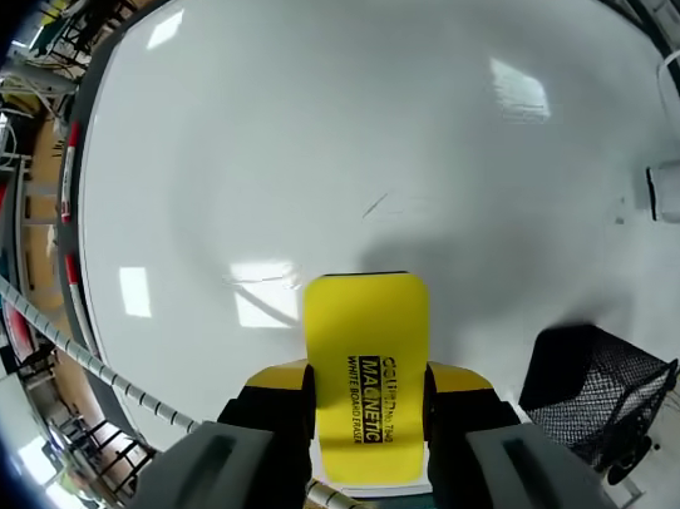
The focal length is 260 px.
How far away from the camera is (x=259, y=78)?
15.9 centimetres

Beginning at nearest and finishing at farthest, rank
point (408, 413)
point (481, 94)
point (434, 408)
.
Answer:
point (434, 408) → point (408, 413) → point (481, 94)

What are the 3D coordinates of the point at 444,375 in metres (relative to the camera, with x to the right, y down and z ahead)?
(0.037, 0.044, 0.083)

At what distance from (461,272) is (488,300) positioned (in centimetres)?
2.8

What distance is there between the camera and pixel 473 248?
0.492 ft

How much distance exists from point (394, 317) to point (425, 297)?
14 millimetres

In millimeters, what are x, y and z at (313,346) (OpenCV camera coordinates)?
(-11, 35, 96)

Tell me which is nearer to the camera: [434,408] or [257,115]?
[434,408]

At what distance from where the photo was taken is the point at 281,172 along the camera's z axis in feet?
0.531

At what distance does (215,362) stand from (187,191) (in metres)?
0.134

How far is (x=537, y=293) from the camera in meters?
0.146

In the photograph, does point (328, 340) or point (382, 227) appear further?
point (382, 227)

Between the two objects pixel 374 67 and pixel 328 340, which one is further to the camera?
pixel 374 67

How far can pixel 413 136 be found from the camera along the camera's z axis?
149 millimetres

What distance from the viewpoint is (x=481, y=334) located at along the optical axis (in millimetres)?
154

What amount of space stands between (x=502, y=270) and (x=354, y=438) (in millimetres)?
134

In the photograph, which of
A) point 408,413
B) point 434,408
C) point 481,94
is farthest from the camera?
point 481,94

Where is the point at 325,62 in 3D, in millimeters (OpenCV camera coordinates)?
(-14, -136, 151)

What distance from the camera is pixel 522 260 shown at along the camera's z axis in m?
0.146

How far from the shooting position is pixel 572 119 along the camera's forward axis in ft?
0.416

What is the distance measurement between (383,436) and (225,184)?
0.574 ft

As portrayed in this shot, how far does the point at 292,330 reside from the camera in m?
0.170

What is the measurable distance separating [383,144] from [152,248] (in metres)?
0.198
